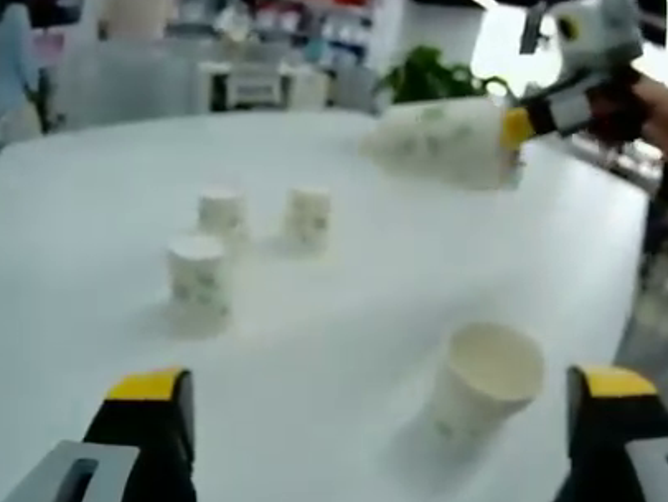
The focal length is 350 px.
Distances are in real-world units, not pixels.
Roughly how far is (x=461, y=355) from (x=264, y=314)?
0.666 ft

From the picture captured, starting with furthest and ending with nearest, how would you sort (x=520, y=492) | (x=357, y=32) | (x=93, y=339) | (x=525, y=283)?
(x=357, y=32), (x=525, y=283), (x=93, y=339), (x=520, y=492)

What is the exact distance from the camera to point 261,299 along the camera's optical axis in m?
0.36

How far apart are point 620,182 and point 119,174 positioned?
80.30 inches

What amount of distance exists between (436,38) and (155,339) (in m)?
6.50

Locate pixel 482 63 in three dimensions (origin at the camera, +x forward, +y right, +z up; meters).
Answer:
(4.701, 2.337, 2.992)

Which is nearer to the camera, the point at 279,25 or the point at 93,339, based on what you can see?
the point at 93,339

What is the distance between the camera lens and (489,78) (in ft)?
2.38

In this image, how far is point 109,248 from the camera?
38.7 centimetres

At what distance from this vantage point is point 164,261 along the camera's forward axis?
386 mm

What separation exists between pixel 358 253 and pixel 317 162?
36.0 centimetres

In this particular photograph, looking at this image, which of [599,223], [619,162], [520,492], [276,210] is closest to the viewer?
[520,492]

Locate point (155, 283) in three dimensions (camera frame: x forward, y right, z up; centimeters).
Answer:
(35.3, -19.7, -3.8)

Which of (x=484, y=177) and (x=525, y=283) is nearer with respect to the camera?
(x=484, y=177)

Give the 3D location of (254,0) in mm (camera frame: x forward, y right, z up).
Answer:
(4162, -1288, 3636)

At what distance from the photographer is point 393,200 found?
2.088 ft

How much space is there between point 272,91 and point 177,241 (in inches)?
112.85

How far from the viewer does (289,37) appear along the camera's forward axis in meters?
4.55

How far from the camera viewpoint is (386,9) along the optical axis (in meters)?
5.15

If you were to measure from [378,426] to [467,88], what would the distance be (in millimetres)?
742

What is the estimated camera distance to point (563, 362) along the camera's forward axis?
0.32 metres

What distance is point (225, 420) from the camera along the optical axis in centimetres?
23.9

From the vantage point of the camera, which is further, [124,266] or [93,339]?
[124,266]
